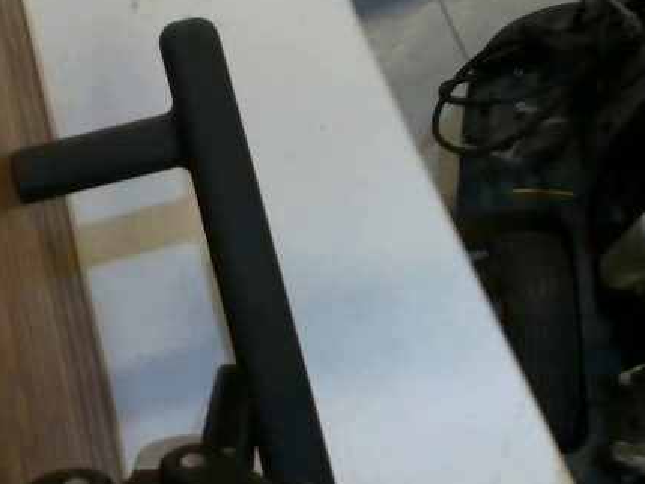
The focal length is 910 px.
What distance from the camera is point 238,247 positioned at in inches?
7.24

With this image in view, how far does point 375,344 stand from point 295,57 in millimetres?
95

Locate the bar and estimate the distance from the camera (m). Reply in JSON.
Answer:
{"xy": [232, 214], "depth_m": 0.186}

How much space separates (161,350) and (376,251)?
0.071 metres

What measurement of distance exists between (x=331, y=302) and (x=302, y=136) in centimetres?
5.3

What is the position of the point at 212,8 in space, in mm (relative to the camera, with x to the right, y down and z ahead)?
(-36, -76, 294)

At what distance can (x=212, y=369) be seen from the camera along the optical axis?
0.267m

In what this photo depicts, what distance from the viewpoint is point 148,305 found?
10.69 inches

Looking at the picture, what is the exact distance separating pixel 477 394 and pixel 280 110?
0.105 metres

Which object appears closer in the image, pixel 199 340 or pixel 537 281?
pixel 199 340

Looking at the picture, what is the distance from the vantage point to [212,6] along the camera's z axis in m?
0.294

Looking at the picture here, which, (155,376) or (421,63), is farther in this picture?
(421,63)

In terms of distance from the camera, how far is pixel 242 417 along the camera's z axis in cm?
15.4

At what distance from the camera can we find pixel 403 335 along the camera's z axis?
26.8 centimetres

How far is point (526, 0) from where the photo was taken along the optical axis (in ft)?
3.562

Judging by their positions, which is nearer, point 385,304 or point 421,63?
point 385,304

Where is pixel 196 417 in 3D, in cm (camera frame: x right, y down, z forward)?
(-3.7, 5.1, 26.4)

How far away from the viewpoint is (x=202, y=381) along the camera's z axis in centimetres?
26.6
